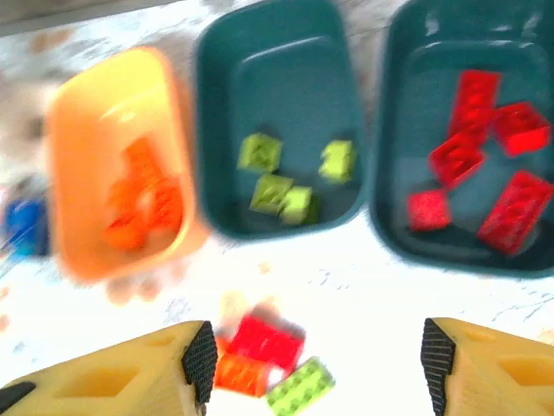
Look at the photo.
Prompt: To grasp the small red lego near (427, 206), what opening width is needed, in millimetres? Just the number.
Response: 35

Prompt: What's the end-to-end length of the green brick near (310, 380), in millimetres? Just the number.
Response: 62

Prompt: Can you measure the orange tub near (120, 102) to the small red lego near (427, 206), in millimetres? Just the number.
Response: 398

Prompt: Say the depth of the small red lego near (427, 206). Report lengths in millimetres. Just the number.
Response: 338

